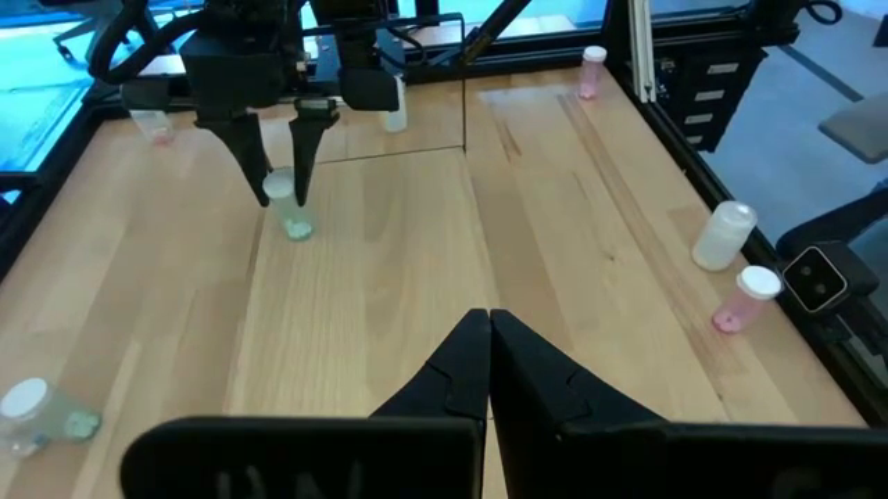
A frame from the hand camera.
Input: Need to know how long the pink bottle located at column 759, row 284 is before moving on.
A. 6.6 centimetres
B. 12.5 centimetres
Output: A.
